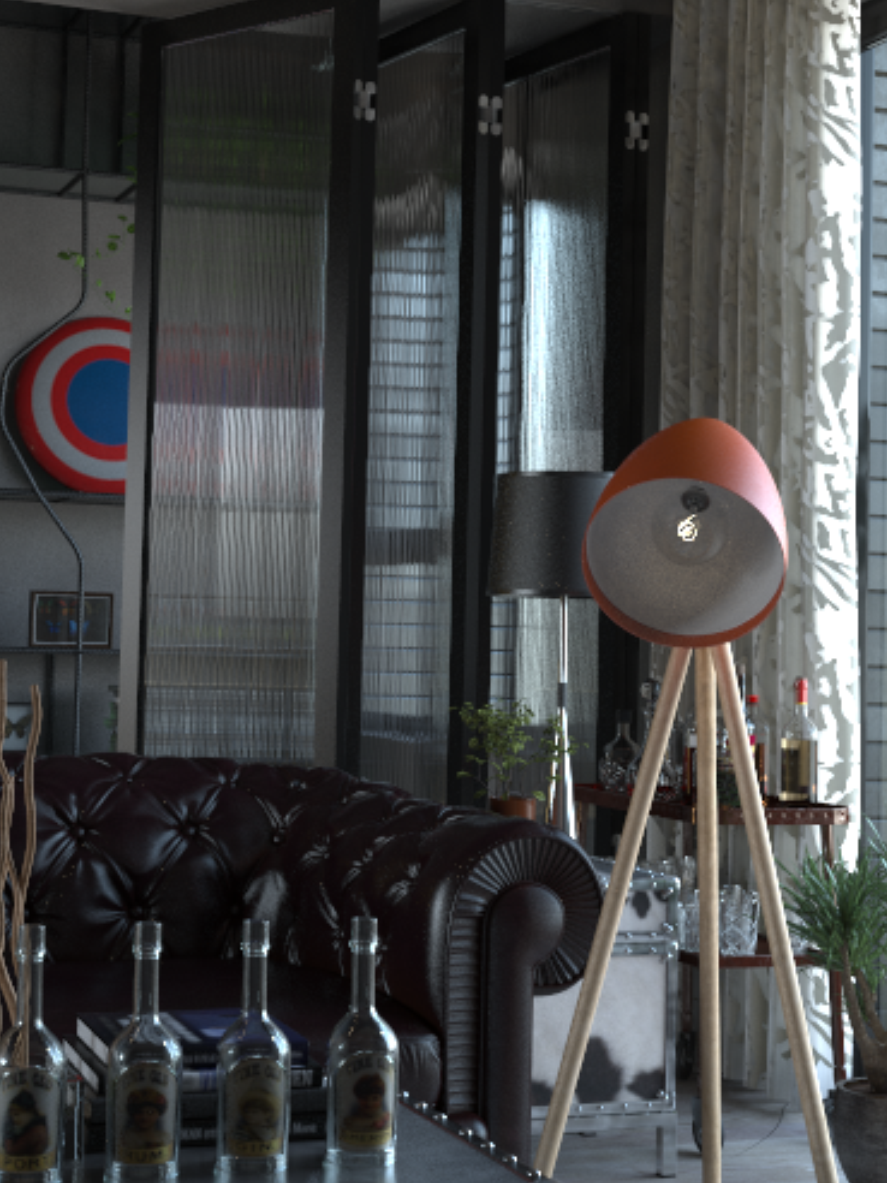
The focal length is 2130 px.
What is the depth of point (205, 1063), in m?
2.716
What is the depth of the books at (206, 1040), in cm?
273.0
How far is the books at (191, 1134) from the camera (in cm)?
272.5
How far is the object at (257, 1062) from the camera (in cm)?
249.9
